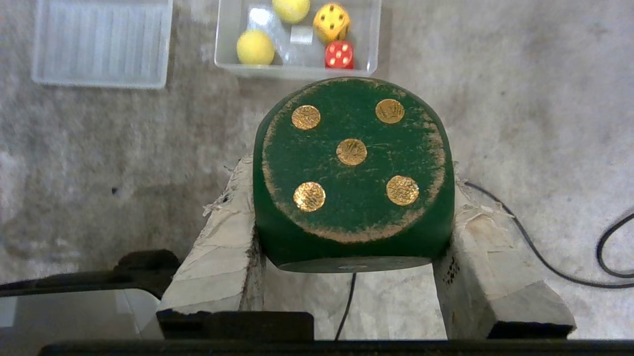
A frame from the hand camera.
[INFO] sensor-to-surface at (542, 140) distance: 0.550 meters.
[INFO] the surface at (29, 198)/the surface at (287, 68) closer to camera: The surface at (287, 68).
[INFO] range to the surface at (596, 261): 0.544 meters.
